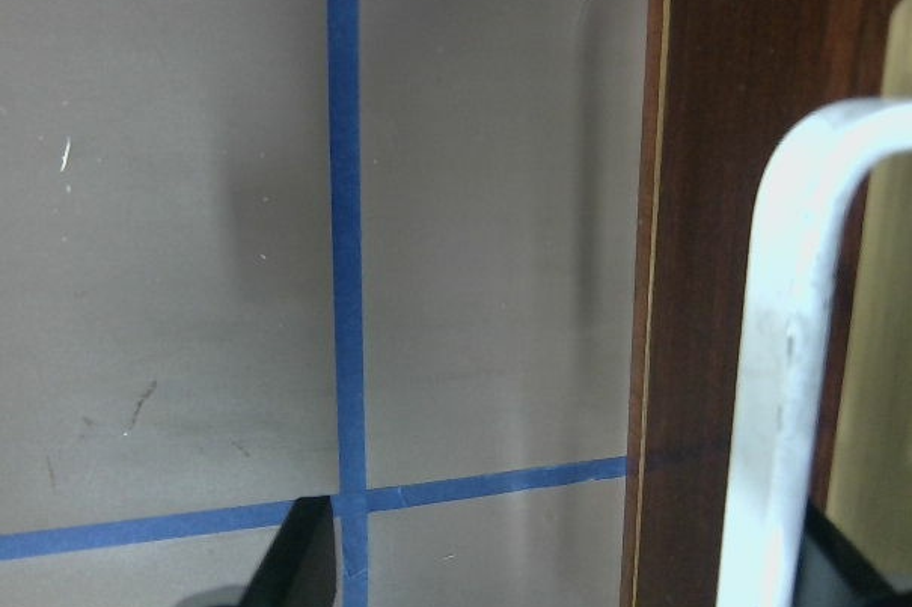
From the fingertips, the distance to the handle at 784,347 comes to 7 centimetres.
